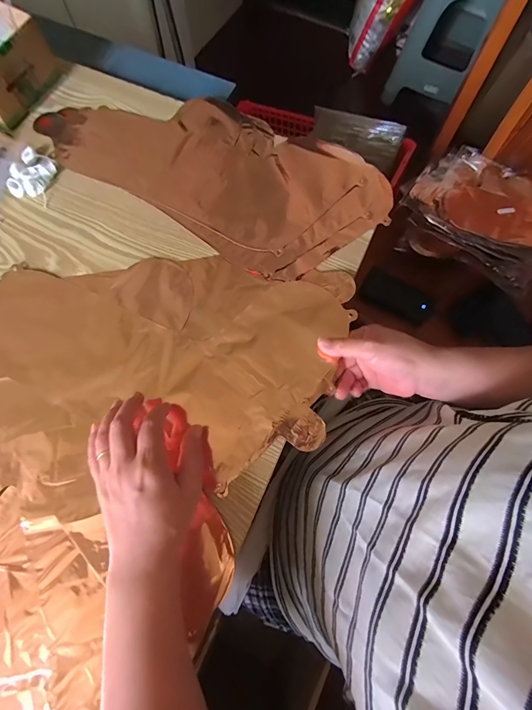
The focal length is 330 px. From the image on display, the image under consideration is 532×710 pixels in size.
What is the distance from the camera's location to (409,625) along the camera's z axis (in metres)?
0.20

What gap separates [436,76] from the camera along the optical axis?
4.750 ft

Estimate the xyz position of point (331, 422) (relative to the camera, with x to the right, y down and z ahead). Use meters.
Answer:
(0.094, 0.098, 0.475)

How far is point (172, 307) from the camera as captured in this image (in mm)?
386

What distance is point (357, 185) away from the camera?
43.6cm

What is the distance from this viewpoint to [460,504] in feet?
0.71

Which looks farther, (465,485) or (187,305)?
(187,305)

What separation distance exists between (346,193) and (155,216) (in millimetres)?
253

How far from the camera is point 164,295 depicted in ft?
1.28

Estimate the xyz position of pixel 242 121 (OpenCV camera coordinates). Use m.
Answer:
(-0.033, -0.338, 0.475)

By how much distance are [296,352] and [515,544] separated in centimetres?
23.9

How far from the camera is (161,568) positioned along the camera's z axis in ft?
0.83

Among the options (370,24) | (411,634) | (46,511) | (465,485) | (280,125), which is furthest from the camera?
(370,24)

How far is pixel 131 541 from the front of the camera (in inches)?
10.15

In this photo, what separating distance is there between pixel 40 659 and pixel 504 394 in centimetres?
48.7

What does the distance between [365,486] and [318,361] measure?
0.13 m

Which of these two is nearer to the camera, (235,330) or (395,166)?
(235,330)

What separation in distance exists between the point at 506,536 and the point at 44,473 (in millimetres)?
390

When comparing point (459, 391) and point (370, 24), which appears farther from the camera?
point (370, 24)

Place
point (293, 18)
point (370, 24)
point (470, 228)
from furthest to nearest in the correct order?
point (293, 18) > point (370, 24) > point (470, 228)

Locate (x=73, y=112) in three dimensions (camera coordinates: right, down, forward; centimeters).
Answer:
(-28.0, -35.2, 47.6)

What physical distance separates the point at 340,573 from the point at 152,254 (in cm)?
39.7

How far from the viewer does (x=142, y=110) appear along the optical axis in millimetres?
482
